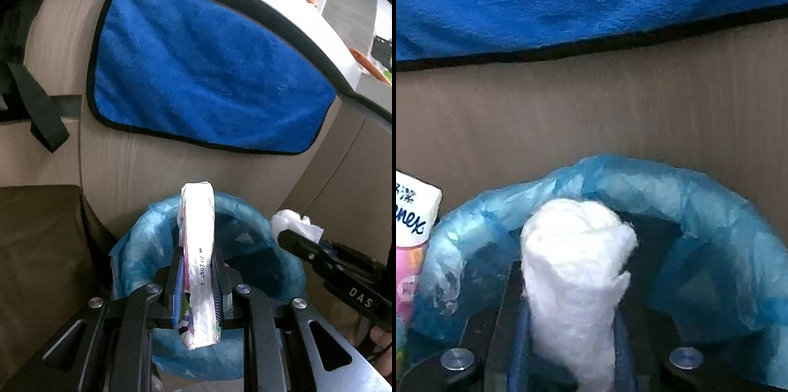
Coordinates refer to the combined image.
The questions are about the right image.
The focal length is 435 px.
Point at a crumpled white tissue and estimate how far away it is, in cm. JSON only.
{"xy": [577, 285], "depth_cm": 9.6}
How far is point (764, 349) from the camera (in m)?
0.158
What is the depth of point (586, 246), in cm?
10.2
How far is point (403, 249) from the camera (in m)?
0.172
